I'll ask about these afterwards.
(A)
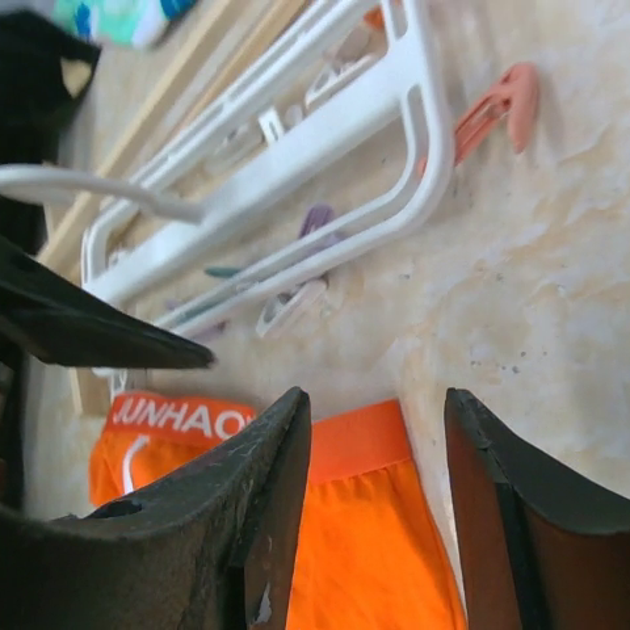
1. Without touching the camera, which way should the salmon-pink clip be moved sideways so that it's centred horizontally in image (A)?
left
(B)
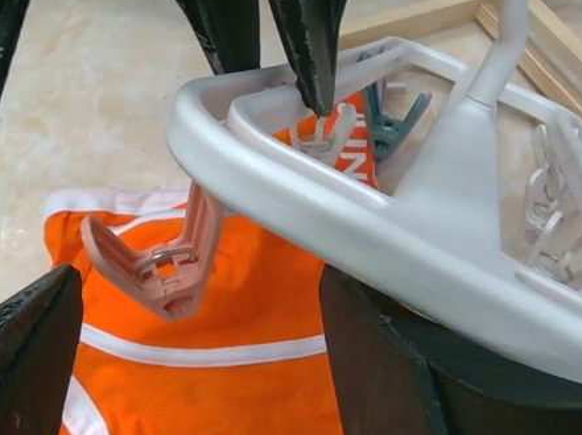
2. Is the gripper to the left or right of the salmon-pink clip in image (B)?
right
